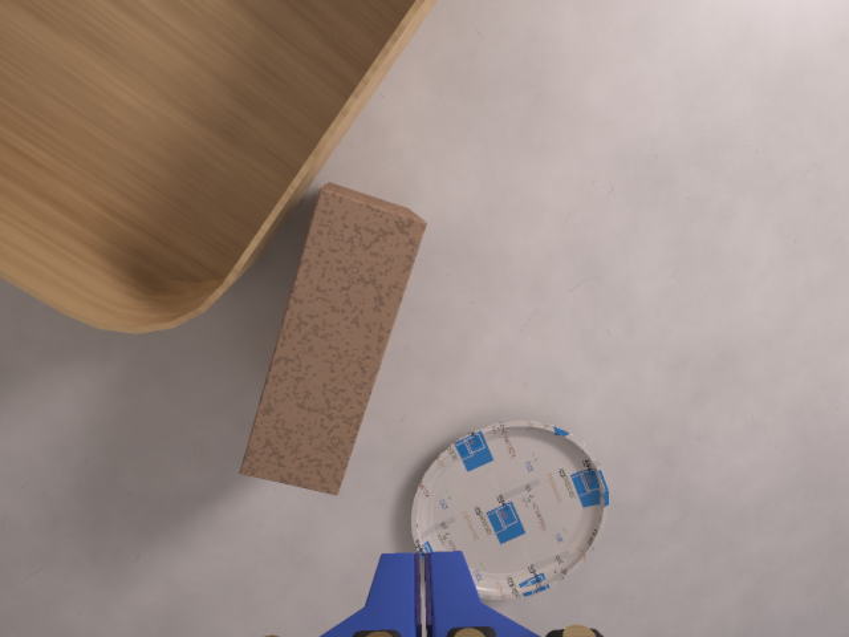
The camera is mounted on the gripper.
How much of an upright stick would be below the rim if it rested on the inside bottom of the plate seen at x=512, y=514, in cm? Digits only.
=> 0.8
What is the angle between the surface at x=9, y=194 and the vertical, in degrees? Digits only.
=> 0
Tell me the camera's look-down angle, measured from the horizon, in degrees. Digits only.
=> 74
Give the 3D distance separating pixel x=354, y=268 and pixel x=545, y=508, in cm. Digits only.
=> 23.4
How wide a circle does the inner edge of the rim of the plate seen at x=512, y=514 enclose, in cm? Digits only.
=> 12.6
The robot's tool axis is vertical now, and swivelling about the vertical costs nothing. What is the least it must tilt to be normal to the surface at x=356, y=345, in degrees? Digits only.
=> 0
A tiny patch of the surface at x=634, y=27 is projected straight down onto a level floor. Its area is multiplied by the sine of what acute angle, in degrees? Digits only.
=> 90
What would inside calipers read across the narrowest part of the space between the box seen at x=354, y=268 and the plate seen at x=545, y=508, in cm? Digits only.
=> 6.2
